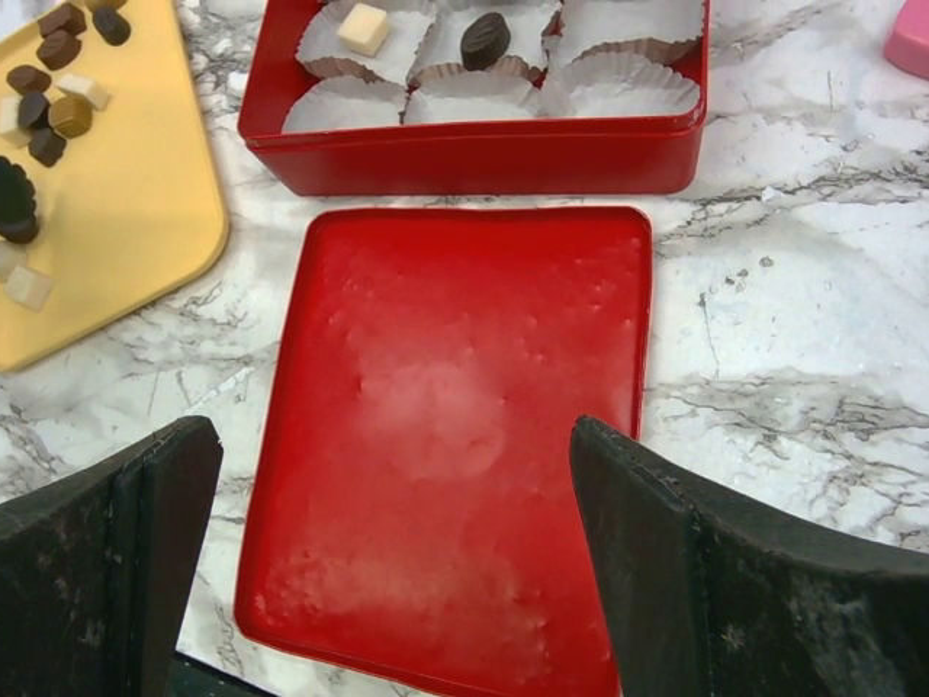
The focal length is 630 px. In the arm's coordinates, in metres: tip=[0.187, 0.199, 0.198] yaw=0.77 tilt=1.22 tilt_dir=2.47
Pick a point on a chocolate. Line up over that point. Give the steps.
Chocolate: pixel (488, 37)
Going straight down, the gripper lands at: (524, 500)
Offset right in the image ≈ -0.001 m
Offset up in the image ≈ 0.268 m
Image right, in the arm's axes = (cos(yaw), sin(yaw)) = (cos(0.77), sin(0.77)) = (0.718, 0.696)
Image up, in the arm's axes = (-sin(yaw), cos(yaw)) = (-0.696, 0.718)
Move = offset right × image right + offset up × image up = -0.001 × (0.718, 0.696) + 0.268 × (-0.696, 0.718) = (-0.187, 0.192) m
New position = tip + move = (0.187, 0.199) + (-0.187, 0.192) = (0.000, 0.391) m
Length of the move = √((-0.187)² + 0.192²) = 0.268 m
Lined up already (within 0.02 m)? 0.268 ≥ 0.02, so no
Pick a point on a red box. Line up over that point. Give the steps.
Red box: pixel (547, 156)
Going straight down, the gripper lands at: (524, 500)
Offset right in the image ≈ 0.030 m
Offset up in the image ≈ 0.165 m
Image right, in the arm's axes = (cos(yaw), sin(yaw)) = (cos(0.77), sin(0.77)) = (0.718, 0.696)
Image up, in the arm's axes = (-sin(yaw), cos(yaw)) = (-0.696, 0.718)
Move = offset right × image right + offset up × image up = 0.030 × (0.718, 0.696) + 0.165 × (-0.696, 0.718) = (-0.093, 0.139) m
New position = tip + move = (0.187, 0.199) + (-0.093, 0.139) = (0.094, 0.338) m
Length of the move = √((-0.093)² + 0.139²) = 0.167 m
Lined up already (within 0.02 m)? 0.167 ≥ 0.02, so no
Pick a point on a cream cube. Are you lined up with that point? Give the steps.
Cream cube: pixel (356, 39)
Going straight down, the gripper lands at: (524, 500)
Offset right in the image ≈ -0.085 m
Offset up in the image ≈ 0.290 m
Image right, in the arm's axes = (cos(yaw), sin(yaw)) = (cos(0.77), sin(0.77)) = (0.718, 0.696)
Image up, in the arm's axes = (-sin(yaw), cos(yaw)) = (-0.696, 0.718)
Move = offset right × image right + offset up × image up = -0.085 × (0.718, 0.696) + 0.290 × (-0.696, 0.718) = (-0.263, 0.149) m
New position = tip + move = (0.187, 0.199) + (-0.263, 0.149) = (-0.076, 0.348) m
Length of the move = √((-0.263)² + 0.149²) = 0.302 m
Lined up (within 0.02 m)? 0.302 ≥ 0.02, so no
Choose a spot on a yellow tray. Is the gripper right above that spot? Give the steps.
Yellow tray: pixel (134, 221)
Going straight down, the gripper lands at: (524, 500)
Offset right in the image ≈ -0.265 m
Offset up in the image ≈ 0.204 m
Image right, in the arm's axes = (cos(yaw), sin(yaw)) = (cos(0.77), sin(0.77)) = (0.718, 0.696)
Image up, in the arm's axes = (-sin(yaw), cos(yaw)) = (-0.696, 0.718)
Move = offset right × image right + offset up × image up = -0.265 × (0.718, 0.696) + 0.204 × (-0.696, 0.718) = (-0.332, -0.038) m
New position = tip + move = (0.187, 0.199) + (-0.332, -0.038) = (-0.145, 0.161) m
Length of the move = √((-0.332)² + (-0.038)²) = 0.334 m
Lined up (within 0.02 m)? 0.334 ≥ 0.02, so no
